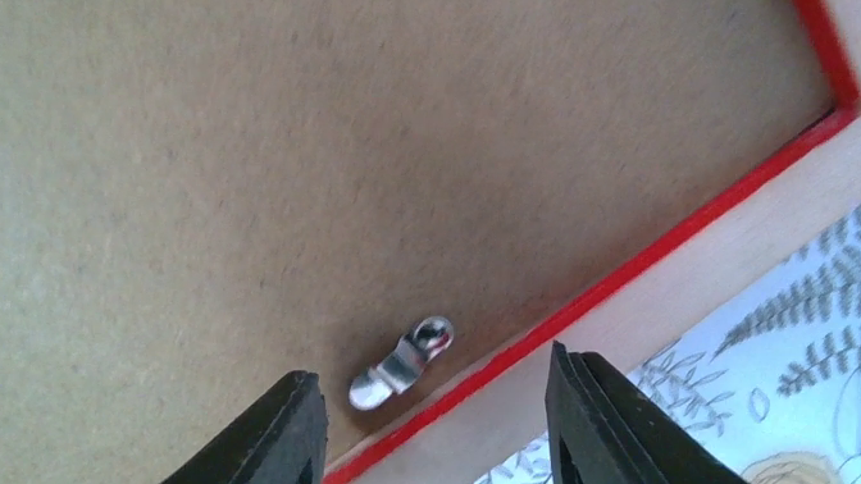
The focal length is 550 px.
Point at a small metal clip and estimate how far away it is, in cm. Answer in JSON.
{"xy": [401, 364], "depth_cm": 11.5}
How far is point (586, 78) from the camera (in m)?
0.111
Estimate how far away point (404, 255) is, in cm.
11.3
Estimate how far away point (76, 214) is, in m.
0.102
